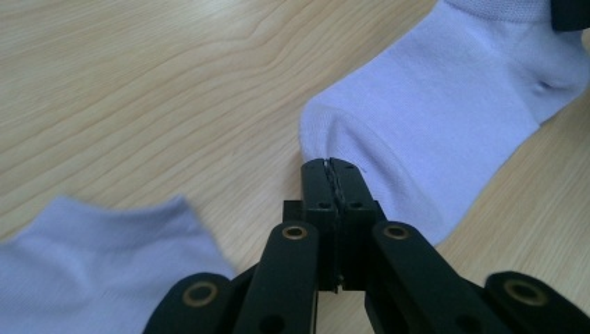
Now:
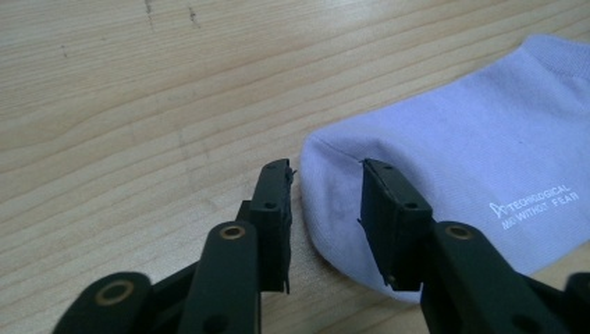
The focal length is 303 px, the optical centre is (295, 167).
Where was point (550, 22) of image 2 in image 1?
[104, 162]
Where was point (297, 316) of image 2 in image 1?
out of view
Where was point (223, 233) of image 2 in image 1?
on the gripper
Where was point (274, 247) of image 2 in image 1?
on the gripper
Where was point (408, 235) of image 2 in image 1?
on the gripper
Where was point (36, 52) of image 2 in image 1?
out of view
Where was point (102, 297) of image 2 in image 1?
on the gripper
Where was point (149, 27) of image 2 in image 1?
out of view
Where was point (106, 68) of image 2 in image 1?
out of view
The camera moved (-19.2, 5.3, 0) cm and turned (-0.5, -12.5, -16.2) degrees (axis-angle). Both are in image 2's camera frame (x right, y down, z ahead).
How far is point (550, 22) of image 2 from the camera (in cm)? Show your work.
Same point in image 1: (104, 162)
Lens distortion: small
Without the rotation = (104, 162) rotated by (0.5, 12.5, 16.2) degrees = (194, 121)
Parallax in x = 194 − 550 = -356 px
Pixels from centre = 194 − 295 = -101 px
Depth = (focal length × move right − pixels from centre × move ahead) ÷ parallax = (303 × (-19.2) − (-101) × 0) ÷ (-356) = (-5817.6 − 0) ÷ (-356) = -5817.6 ÷ (-356) = 16.3 cm
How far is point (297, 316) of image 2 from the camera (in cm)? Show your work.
Same point in image 1: out of view, so can't triangulate
Depth by eye ≈ 10.4 cm
